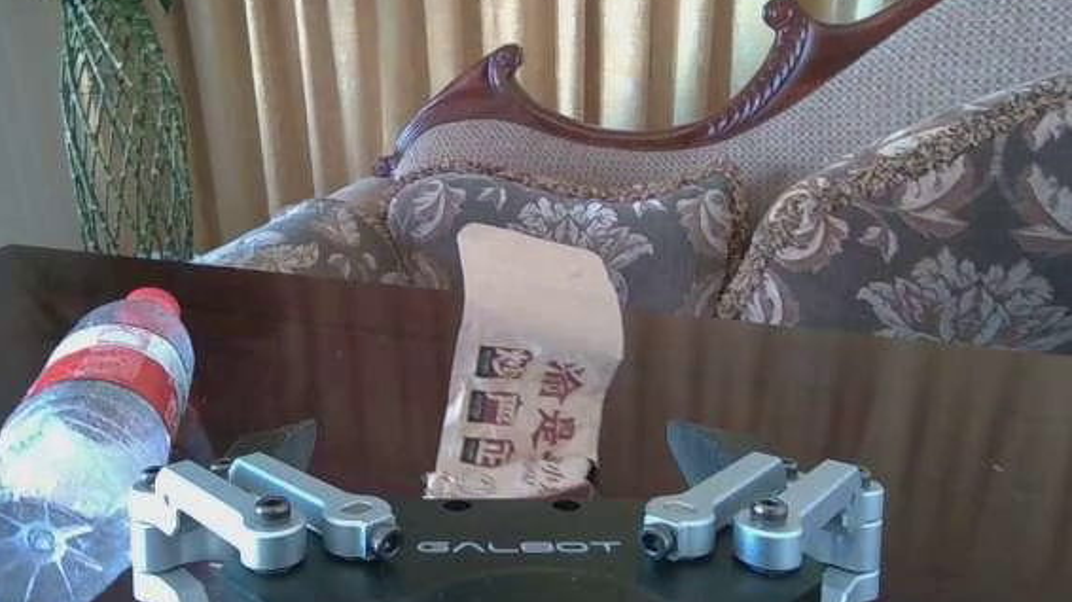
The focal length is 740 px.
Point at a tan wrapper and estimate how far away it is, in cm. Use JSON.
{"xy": [538, 336], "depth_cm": 28.1}
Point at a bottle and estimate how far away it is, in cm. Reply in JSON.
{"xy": [35, 534], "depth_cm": 23.2}
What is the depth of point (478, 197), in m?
1.462
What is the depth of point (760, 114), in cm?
147.5
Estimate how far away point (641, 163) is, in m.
1.519
